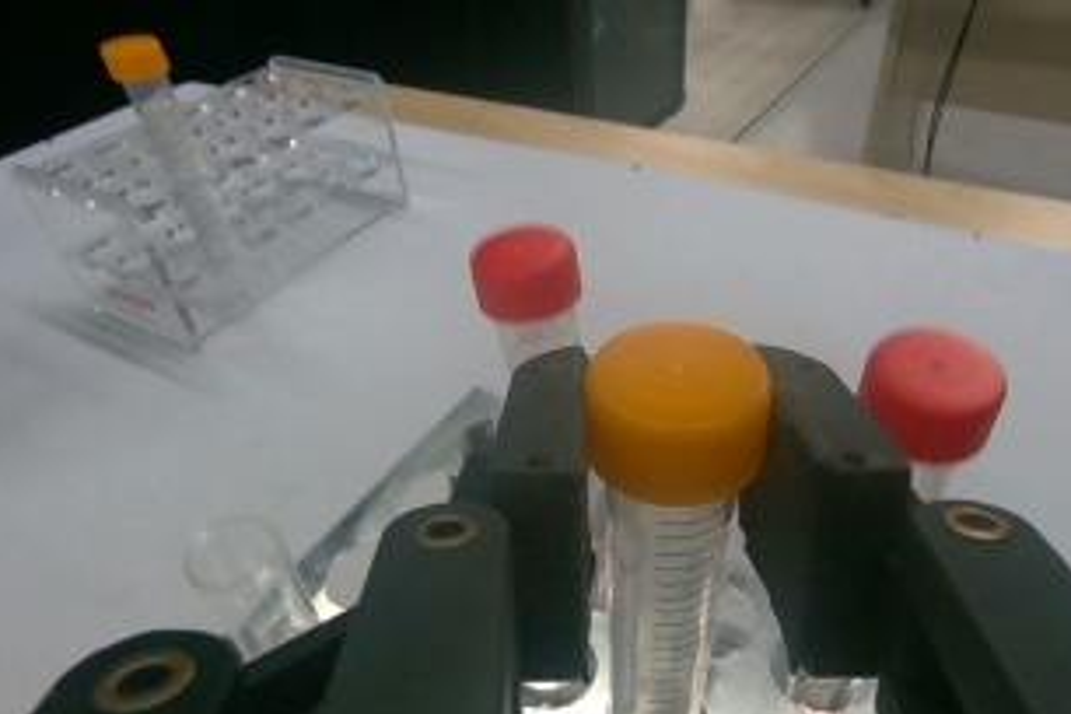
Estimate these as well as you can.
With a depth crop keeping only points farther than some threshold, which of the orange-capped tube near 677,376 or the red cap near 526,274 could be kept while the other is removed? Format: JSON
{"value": "the red cap"}
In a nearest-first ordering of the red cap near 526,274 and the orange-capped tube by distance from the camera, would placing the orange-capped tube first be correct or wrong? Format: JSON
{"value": "correct"}
